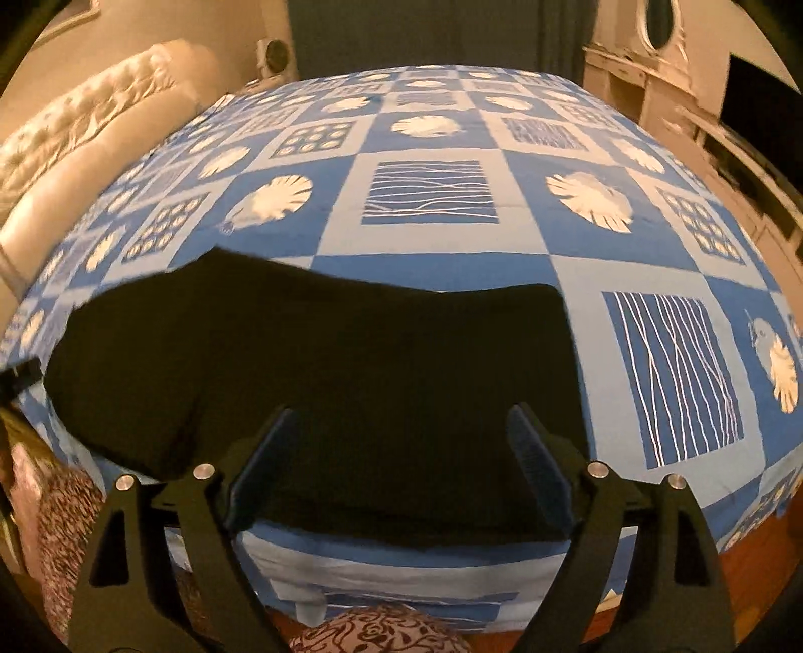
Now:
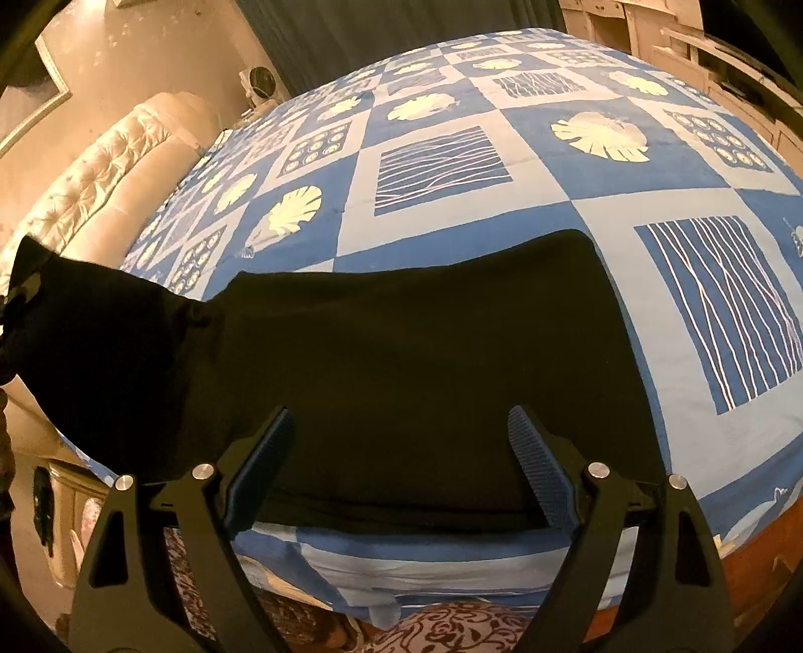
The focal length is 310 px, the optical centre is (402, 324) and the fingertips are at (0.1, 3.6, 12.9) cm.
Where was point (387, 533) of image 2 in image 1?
[346, 534]
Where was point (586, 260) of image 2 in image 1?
[554, 314]
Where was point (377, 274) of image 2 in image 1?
[356, 282]
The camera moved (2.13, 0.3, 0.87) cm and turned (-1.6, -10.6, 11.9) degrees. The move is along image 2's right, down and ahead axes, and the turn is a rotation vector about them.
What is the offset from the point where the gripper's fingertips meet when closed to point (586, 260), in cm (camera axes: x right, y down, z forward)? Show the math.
Match in image 1: (554, 314)
Lens distortion: too large to triangulate
Depth by eye ≈ 16.5 cm
Right of the camera ≈ 11.4 cm
Down from the camera ≈ -4.0 cm
Offset = (right, down, depth) - fingertips = (11.4, -4.0, 16.5) - (0.1, 3.6, 12.9) = (11.3, -7.6, 3.6) cm
Between the fingers? no
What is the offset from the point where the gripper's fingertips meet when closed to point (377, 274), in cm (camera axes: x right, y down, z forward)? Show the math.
Match in image 1: (356, 282)
Lens distortion: small
With the camera's turn undone = (356, 282) rotated by (1.6, 10.6, -11.9) degrees = (405, 278)
Shift in x = 405 - 377 = 28 px
Pixels from centre = 405 - 402 = 3 px
Depth = (focal length × move right - pixels from centre × move ahead) / shift = (310 × 2.13 - 3 × 0.87) / 28 = (660.3 - 2.61) / 28 = 657.69 / 28 = 23.5 cm
Right of the camera = (x - centre x) × depth / focal length = (377 - 402) × 23.5 / 310 = -1.9 cm
Down from the camera = (y - centre y) × depth / focal length = (274 - 324) × 23.5 / 310 = -3.8 cm
Offset = (right, down, depth) - fingertips = (-1.9, -3.8, 23.5) - (0.1, 3.6, 12.9) = (-2.0, -7.4, 10.6) cm
Between the fingers? no
